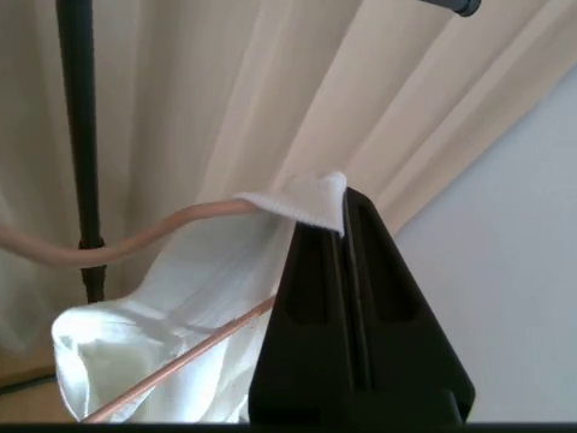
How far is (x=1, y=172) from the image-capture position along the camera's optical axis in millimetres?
639

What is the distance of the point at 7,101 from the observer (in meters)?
0.51

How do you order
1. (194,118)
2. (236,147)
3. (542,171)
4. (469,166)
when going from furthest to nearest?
1. (469,166)
2. (542,171)
3. (236,147)
4. (194,118)

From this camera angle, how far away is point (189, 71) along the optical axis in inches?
21.76

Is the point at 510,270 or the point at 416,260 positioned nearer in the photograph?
the point at 510,270

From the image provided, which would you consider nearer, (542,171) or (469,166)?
(542,171)

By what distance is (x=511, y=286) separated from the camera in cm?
104.8

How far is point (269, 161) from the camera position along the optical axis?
781mm

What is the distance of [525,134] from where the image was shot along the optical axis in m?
0.98

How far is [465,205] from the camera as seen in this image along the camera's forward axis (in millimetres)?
1151

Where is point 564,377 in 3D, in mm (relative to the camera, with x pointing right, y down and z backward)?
(701, 407, -947)

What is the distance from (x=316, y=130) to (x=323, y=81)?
0.12m

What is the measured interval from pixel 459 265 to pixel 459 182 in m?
0.26

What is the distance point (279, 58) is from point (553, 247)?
0.83 metres

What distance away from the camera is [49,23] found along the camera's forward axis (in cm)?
41.1

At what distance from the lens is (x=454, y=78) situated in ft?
2.47

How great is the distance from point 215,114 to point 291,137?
0.523 feet

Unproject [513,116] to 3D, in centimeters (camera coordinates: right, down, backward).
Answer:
(56.9, -25.3, -94.8)

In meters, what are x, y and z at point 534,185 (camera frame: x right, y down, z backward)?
(0.636, -0.079, -0.971)

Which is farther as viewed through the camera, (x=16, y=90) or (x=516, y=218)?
(x=516, y=218)

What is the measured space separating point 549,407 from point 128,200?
45.83 inches

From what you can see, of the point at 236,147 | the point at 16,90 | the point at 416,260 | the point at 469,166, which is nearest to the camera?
the point at 16,90

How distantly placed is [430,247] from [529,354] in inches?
16.41
